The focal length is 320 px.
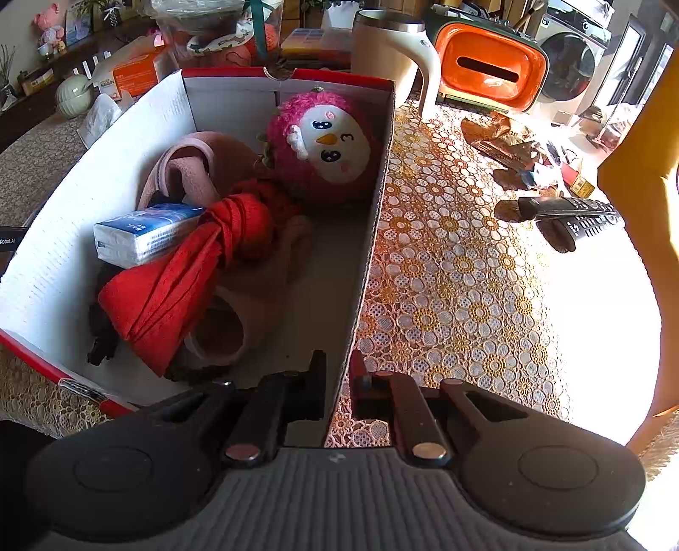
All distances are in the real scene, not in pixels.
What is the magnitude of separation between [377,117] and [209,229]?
0.163m

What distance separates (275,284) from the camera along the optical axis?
0.198 meters

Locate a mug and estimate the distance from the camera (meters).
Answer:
(390, 55), 0.307 meters

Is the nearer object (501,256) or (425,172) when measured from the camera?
(501,256)

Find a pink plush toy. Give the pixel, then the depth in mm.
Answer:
(331, 144), 210 mm

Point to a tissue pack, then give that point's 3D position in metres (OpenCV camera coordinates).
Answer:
(144, 233), at (-0.112, -0.029, 0.159)

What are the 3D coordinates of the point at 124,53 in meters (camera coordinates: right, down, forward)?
(-0.373, -0.405, 0.351)

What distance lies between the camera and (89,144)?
0.345 metres

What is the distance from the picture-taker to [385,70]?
0.330 metres

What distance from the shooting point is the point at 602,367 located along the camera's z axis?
0.221m

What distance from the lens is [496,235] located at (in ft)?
0.937

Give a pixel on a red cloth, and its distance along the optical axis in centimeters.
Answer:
[178,288], 15.4 centimeters

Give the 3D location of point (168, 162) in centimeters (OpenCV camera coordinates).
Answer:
(-13.7, -9.8, 21.9)

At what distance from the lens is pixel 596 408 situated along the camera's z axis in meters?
0.202

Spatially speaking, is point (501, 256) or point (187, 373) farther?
point (501, 256)

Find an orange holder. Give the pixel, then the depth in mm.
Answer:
[492,64], 337 mm

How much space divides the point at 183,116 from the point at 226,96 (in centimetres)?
5.2

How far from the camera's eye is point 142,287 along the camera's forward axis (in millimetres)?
142

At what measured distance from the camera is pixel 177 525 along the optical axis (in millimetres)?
34

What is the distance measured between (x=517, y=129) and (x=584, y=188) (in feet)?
0.412

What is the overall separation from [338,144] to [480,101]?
0.336 meters

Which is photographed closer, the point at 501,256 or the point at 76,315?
the point at 76,315
